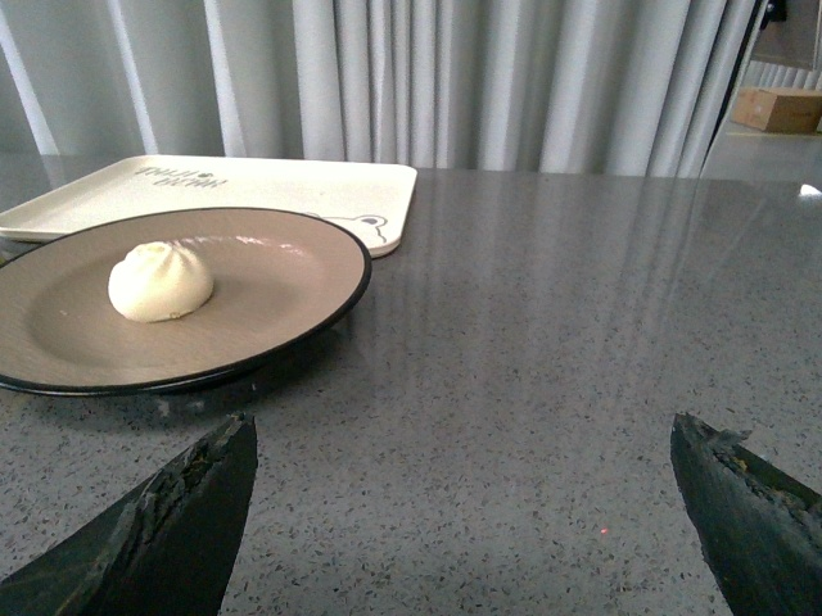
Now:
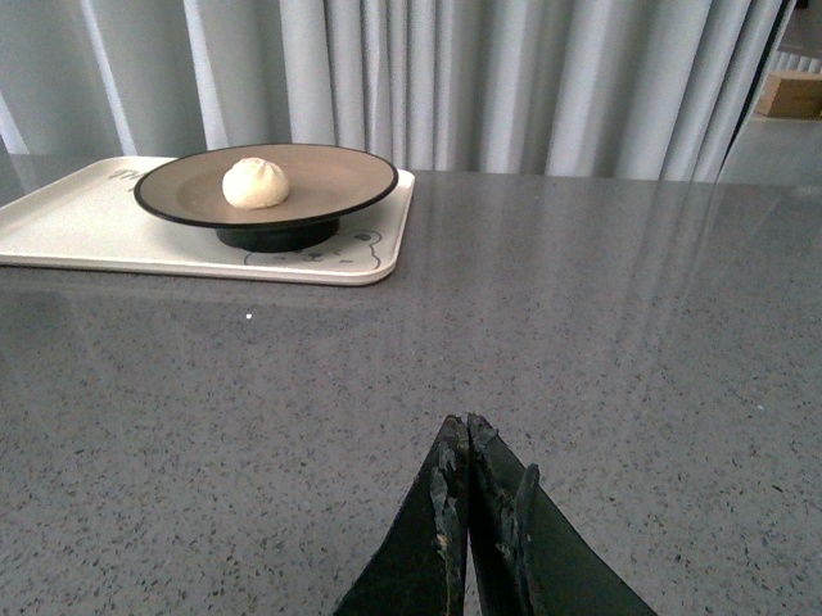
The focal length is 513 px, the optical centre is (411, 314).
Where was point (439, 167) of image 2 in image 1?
[440, 163]
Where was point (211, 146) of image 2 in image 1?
[228, 146]
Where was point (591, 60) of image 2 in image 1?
[580, 64]
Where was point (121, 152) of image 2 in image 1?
[144, 151]
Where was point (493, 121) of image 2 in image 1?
[490, 121]
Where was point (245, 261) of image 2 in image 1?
hidden
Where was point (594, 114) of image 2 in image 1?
[583, 114]
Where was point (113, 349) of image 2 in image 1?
hidden
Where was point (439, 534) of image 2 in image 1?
on the gripper
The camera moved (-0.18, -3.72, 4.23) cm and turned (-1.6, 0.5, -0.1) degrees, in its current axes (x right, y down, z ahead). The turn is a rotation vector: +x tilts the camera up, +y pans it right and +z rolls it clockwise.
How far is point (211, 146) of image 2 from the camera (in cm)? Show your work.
Same point in image 1: (228, 146)
Lens distortion: small
With the camera's turn undone = (228, 146) rotated by (1.6, -0.5, 0.1) degrees = (221, 129)
Parallax in y = 129 − 146 = -17 px
Pixels from centre = 129 − 314 = -185 px
Depth = (focal length × move down − pixels from centre × move ahead) ÷ parallax = (513 × (-3.72) − (-185) × 4.23) ÷ (-17) = (-1908.36 − (-782.55)) ÷ (-17) = -1125.81 ÷ (-17) = 66.2 cm
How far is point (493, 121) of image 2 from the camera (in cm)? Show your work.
Same point in image 1: (490, 121)
Lens distortion: small
With the camera's turn undone = (490, 121) rotated by (1.6, -0.5, 0.1) degrees = (487, 105)
Parallax in y = 105 − 121 = -16 px
Pixels from centre = 105 − 314 = -209 px
Depth = (focal length × move down − pixels from centre × move ahead) ÷ parallax = (513 × (-3.72) − (-209) × 4.23) ÷ (-16) = (-1908.36 − (-884.07)) ÷ (-16) = -1024.29 ÷ (-16) = 64.0 cm
